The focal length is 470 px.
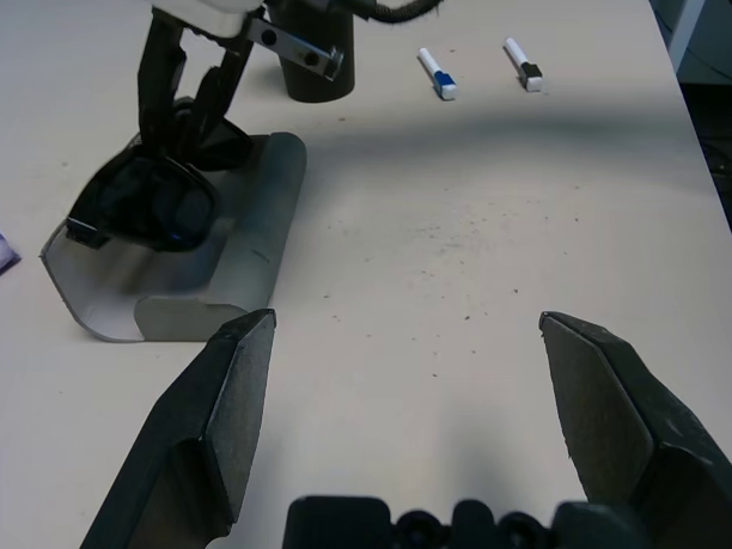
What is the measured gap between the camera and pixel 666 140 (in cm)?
30.4

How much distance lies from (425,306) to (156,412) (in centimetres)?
15.2

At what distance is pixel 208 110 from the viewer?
0.226 metres

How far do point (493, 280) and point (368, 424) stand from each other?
3.71 inches

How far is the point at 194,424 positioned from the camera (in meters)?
0.075

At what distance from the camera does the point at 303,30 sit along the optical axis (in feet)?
1.144

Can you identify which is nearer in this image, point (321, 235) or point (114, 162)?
point (114, 162)

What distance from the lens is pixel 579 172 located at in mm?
286

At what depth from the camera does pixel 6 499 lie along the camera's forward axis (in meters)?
0.165

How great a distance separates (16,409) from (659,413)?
0.229 meters

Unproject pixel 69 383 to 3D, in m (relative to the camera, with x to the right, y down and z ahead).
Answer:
(-0.129, 0.047, 0.201)

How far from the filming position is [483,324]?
0.677 ft

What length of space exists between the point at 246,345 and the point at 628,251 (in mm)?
206

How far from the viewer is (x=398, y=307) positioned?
21.8cm

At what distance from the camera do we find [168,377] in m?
0.200

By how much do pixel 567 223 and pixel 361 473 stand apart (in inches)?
6.75

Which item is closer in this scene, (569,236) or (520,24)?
(569,236)

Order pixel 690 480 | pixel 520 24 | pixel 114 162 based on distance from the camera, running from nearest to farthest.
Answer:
1. pixel 690 480
2. pixel 114 162
3. pixel 520 24

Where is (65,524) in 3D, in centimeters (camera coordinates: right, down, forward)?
(-10.3, 8.6, 15.8)

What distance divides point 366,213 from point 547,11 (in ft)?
1.330

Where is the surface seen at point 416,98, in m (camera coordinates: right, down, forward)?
(0.041, -0.142, 0.381)

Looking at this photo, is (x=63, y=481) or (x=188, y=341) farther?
(x=188, y=341)

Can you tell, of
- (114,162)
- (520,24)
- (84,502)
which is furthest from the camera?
(520,24)
